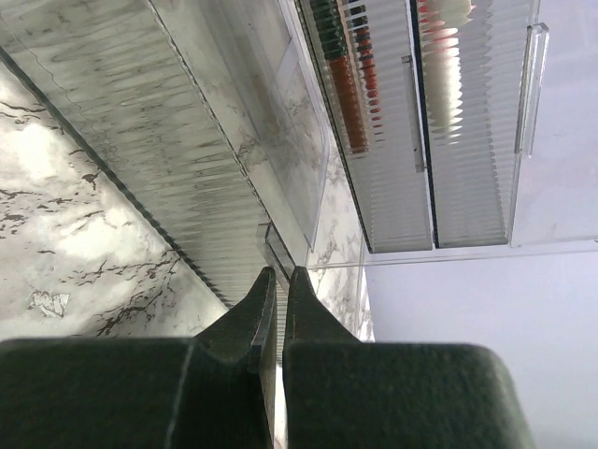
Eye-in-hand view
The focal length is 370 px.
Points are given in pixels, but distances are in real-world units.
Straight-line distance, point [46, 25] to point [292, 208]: 0.22 meters.
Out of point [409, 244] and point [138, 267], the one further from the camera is point [409, 244].
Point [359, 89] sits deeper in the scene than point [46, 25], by 0.09 meters.
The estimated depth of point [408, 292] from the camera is 0.61 meters.
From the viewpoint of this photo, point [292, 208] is 0.30 meters away.
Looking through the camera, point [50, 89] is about 0.11 meters away.
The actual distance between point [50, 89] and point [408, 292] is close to 0.58 meters.
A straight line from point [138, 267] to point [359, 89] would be 0.14 meters long.
